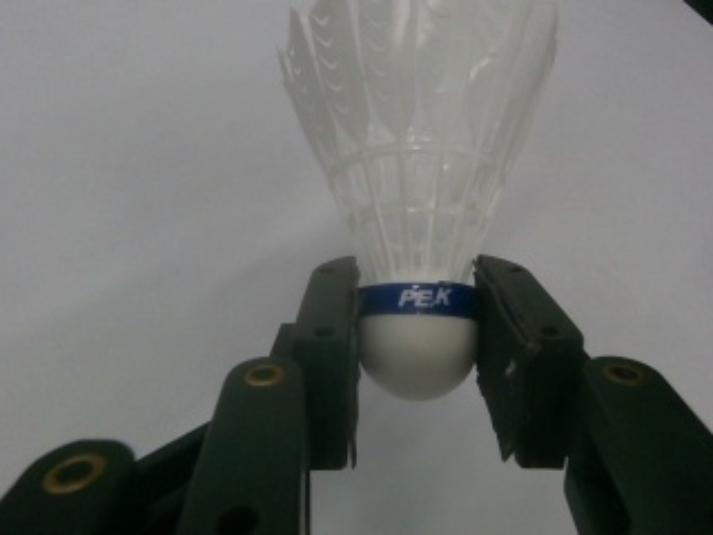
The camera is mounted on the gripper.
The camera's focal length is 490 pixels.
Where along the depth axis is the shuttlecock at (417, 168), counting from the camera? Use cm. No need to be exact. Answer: 8 cm
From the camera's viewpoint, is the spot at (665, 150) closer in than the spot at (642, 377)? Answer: No
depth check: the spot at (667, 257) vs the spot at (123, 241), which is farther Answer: The spot at (667, 257)
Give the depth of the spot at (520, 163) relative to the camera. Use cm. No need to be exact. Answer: 22 cm
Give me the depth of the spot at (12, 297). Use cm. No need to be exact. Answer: 15 cm
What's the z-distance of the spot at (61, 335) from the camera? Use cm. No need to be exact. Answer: 14 cm
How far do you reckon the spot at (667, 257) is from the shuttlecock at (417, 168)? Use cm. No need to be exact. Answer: 19 cm
